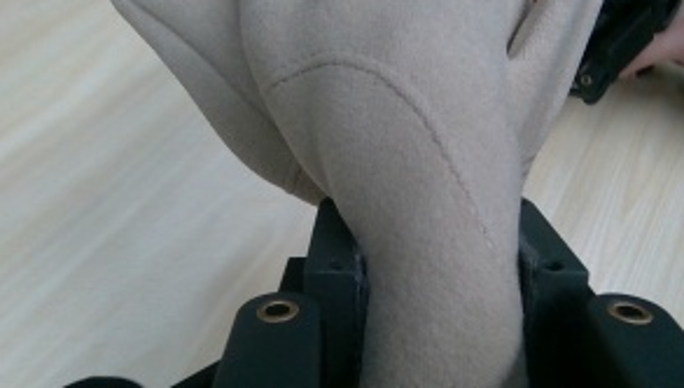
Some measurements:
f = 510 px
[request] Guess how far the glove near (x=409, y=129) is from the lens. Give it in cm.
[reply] I'd estimate 8.2 centimeters.
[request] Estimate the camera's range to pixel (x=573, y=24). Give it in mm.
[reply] That's 103 millimeters.
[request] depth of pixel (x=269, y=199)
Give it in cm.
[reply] About 26.9 centimeters.
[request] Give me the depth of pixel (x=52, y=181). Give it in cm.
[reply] Depth: 25.4 centimeters.
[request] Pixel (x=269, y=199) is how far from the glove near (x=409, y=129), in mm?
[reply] Just about 193 millimeters.
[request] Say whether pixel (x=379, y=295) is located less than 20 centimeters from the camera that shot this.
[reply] yes
